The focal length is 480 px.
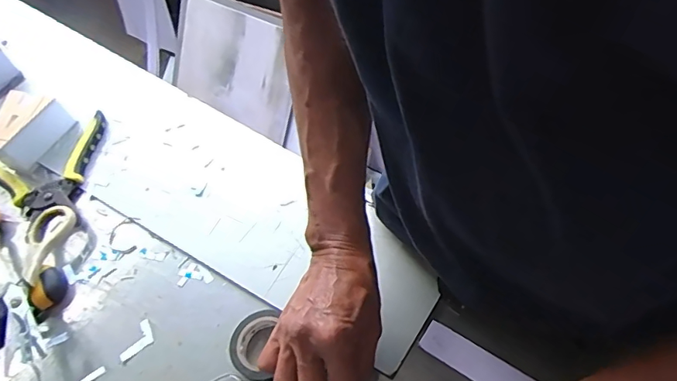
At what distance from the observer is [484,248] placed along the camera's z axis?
29.5 cm

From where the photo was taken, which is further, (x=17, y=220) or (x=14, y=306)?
(x=17, y=220)

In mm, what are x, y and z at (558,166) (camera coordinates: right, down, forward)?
(110, -12, 230)

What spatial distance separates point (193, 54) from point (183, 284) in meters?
1.268

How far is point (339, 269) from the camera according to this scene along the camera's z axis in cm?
37.9

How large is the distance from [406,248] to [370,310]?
0.356ft

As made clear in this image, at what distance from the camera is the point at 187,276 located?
490mm

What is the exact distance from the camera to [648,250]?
23.7 cm

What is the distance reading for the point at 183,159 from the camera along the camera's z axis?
574mm

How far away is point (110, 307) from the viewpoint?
1.580ft

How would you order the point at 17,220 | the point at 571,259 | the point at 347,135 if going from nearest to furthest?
the point at 571,259 → the point at 347,135 → the point at 17,220

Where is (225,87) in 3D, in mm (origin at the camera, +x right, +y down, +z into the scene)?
(-348, -321, 1563)

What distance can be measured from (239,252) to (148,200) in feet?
0.424

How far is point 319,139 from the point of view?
1.276 feet

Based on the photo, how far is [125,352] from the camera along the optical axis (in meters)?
0.453

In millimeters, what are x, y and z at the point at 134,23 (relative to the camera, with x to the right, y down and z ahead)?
(-763, -629, 1941)

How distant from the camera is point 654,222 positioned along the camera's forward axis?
0.751 ft

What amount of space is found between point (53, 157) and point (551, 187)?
0.589 meters

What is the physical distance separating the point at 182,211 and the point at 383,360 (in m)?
0.270

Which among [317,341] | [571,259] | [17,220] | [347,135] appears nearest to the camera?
[571,259]

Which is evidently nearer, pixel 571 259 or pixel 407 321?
pixel 571 259

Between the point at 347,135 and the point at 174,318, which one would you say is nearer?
the point at 347,135

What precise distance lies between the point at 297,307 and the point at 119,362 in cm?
19.2
